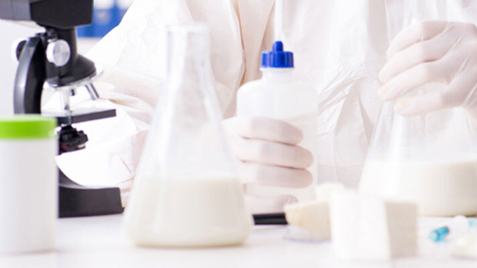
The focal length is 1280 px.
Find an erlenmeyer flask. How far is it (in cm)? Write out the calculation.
Pixel: (188, 159)
Edge pixels: (186, 245), (189, 25)
Span in the image = √((189 − 186)² + (245 − 25)²) = 220 px
Physical span ≈ 17.2 cm
Distance from the camera = focal length × physical span ÷ span in the image = 1280 × 17.2 ÷ 220 = 100.1 cm
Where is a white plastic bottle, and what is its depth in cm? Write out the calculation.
Pixel: (282, 108)
Edge pixels: (273, 44), (300, 200)
Span in the image = √((300 − 273)² + (200 − 44)²) = 158 px
Physical span ≈ 15.2 cm
Distance from the camera = focal length × physical span ÷ span in the image = 1280 × 15.2 ÷ 158 = 123.1 cm
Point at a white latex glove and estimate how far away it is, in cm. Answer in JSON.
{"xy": [455, 75], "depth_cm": 134.8}
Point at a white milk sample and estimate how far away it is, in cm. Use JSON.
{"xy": [433, 183], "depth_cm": 115.5}
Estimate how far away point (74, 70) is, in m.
1.213
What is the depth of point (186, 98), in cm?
100.0
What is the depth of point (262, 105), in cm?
123.4
